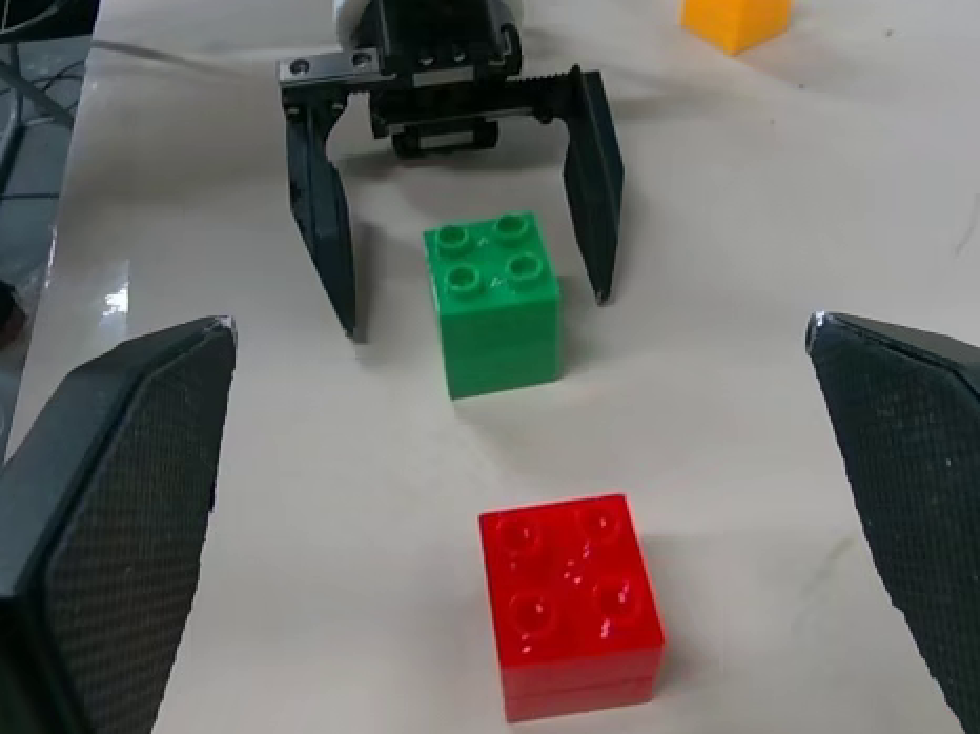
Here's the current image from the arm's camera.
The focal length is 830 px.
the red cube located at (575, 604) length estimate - 4.6 centimeters
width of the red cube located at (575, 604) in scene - 3.2 centimeters
